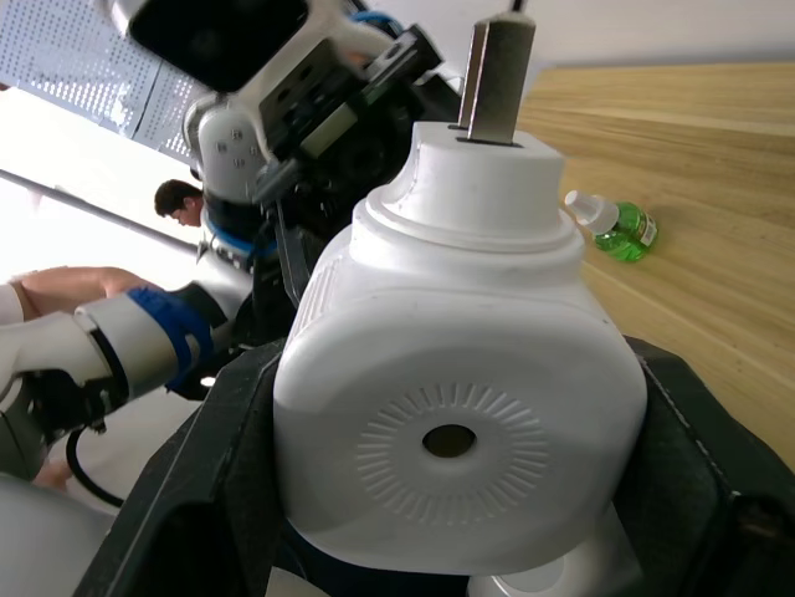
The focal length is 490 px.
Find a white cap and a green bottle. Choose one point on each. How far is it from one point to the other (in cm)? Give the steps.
White cap: at (598, 214), depth ≈ 40.6 cm
Green bottle: at (622, 229), depth ≈ 41.9 cm
Gap in the image plane ≈ 2.9 cm
Depth gap = 41.9 - 40.6 = 1.3 cm
Straight-line distance = √(gap in the image plane² + depth gap²) = √(2.9² + 1.3²) = 3.2 cm
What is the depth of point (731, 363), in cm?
34.4
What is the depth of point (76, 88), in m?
1.14
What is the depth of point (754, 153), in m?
0.39
